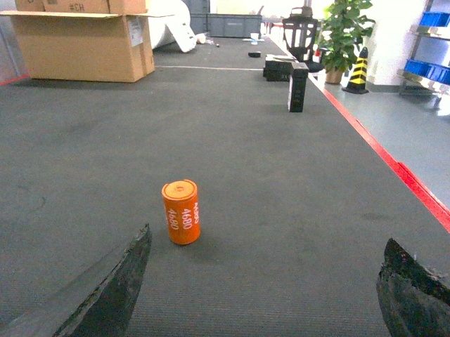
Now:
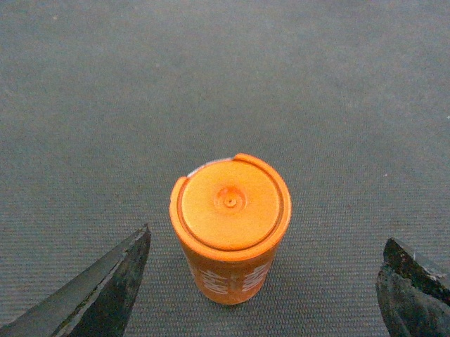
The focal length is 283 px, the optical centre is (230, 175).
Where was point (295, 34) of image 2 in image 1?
[243, 148]
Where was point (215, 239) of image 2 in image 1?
[173, 196]
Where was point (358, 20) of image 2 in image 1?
[281, 141]
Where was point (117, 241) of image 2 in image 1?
[141, 223]
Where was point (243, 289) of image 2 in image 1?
[184, 224]
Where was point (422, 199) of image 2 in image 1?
[278, 215]
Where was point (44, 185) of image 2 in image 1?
[111, 205]
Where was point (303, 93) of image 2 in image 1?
[237, 174]
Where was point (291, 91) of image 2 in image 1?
[231, 173]
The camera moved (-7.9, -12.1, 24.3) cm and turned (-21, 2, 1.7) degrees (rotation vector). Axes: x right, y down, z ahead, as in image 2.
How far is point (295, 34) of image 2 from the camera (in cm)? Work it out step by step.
In image 1: (243, 148)
Lens distortion: small
Without the rotation = (243, 148) rotated by (21, -2, -1.7) degrees = (231, 34)
Parallax in x = 231 - 295 = -64 px
Pixels from centre = 231 - 230 = 1 px
Depth = (focal length × move right - pixels from centre × move ahead) / parallax = (283 × (-7.9) - 1 × 24.3) / (-64) = (-2235.7 - 24.3) / (-64) = -2260 / (-64) = 35.3 cm
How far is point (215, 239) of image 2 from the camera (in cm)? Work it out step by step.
In image 1: (173, 196)
Lens distortion: small
Without the rotation = (173, 196) rotated by (21, -2, -1.7) degrees = (159, 92)
Parallax in y = 92 - 239 = -147 px
Pixels from centre = 92 - 175 = -83 px
Depth = (focal length × move down - pixels from centre × move ahead) / parallax = (283 × (-12.1) - (-83) × 24.3) / (-147) = (-3424.3 - (-2016.9)) / (-147) = -1407.4 / (-147) = 9.6 cm
